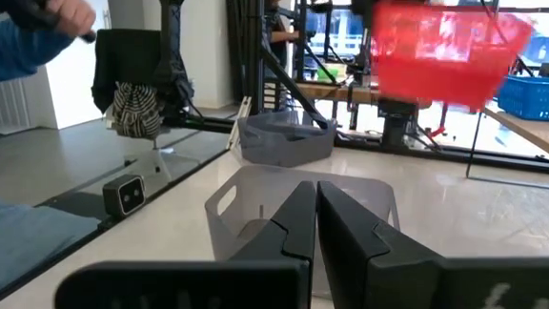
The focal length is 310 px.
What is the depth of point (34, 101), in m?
2.863
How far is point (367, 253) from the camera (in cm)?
6.2
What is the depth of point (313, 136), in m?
0.727
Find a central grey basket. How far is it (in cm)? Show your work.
Position in the image: (285, 142)
Edges: (241, 143), (334, 134)
Size in pixels = √((334 − 241)² + (143 − 134)²) = 93 px
Real size ≈ 20.5 cm
Depth = focal length × real size / size in pixels = 310 × 20.5 / 93 = 68.3 cm
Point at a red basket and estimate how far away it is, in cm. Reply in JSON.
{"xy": [431, 47], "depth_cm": 28.6}
